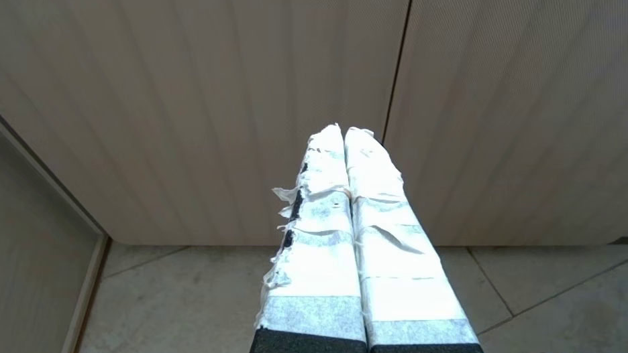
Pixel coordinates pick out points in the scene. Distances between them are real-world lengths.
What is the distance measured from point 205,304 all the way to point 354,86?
493mm

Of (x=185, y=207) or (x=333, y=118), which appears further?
(x=185, y=207)

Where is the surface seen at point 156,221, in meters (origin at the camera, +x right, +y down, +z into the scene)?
(-0.242, 0.069, 0.671)

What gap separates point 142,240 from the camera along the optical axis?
2.417 ft

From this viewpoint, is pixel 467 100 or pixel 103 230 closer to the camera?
pixel 467 100

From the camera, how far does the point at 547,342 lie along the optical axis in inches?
27.74

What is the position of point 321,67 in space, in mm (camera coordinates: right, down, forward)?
(7, -100, 401)

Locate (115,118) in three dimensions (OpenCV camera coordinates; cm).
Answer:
(-21.1, -6.2, 46.1)

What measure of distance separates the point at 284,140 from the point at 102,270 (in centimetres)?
48.9

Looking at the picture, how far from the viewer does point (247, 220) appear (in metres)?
0.667

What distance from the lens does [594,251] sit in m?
0.791

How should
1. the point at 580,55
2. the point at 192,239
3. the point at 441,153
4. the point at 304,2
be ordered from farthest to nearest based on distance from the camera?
the point at 192,239, the point at 441,153, the point at 580,55, the point at 304,2

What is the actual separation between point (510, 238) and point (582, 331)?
187 millimetres

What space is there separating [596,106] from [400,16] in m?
0.246

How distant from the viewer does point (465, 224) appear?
0.681 m

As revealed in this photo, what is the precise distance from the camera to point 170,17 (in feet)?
1.154

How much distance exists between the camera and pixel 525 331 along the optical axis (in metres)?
0.714

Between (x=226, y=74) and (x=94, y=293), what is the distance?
53.6 centimetres

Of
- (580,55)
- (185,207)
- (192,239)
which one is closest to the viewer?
(580,55)

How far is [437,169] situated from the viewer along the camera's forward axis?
21.49 inches

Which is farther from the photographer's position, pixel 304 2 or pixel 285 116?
pixel 285 116

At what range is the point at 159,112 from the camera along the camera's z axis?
1.483 feet

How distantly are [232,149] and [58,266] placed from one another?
36.5 cm
